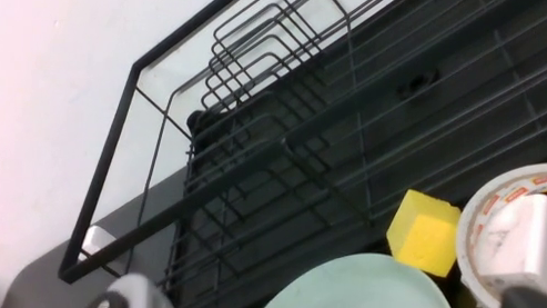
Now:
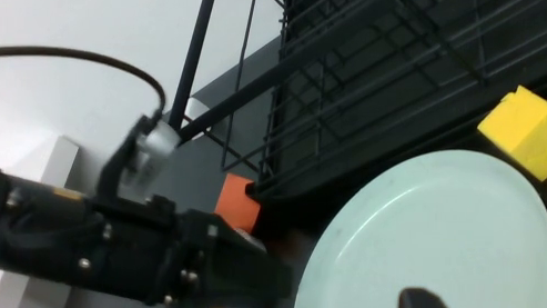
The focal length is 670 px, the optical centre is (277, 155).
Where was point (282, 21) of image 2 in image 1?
[189, 153]
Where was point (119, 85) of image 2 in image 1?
[19, 211]
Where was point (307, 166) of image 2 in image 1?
[206, 300]
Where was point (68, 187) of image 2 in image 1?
out of view
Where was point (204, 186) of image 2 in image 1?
out of view
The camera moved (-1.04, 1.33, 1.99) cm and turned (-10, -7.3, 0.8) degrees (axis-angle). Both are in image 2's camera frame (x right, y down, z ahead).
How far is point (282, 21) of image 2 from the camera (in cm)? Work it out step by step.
In image 1: (189, 153)
Lens distortion: small
Corrected for the turn = (189, 153) rotated by (10, 7.3, -0.8) degrees = (274, 36)
Disparity in y = 36 - 21 = 15 px
Pixels from centre = 36 - 155 = -119 px
Depth = (focal length * move down - pixels from centre * move ahead) / disparity = (670 * 1.33 - (-119) * 1.99) / 15 = (891.1 - (-236.81)) / 15 = 1127.91 / 15 = 75.2 cm
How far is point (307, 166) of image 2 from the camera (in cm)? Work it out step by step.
In image 1: (206, 300)
Lens distortion: small
Corrected for the turn = (206, 300) rotated by (10, 7.3, -0.8) degrees = (294, 181)
Disparity in y = 181 - 166 = 15 px
Pixels from centre = 181 - 155 = 26 px
Depth = (focal length * move down - pixels from centre * move ahead) / disparity = (670 * 1.33 - 26 * 1.99) / 15 = (891.1 - 51.74) / 15 = 839.36 / 15 = 56.0 cm
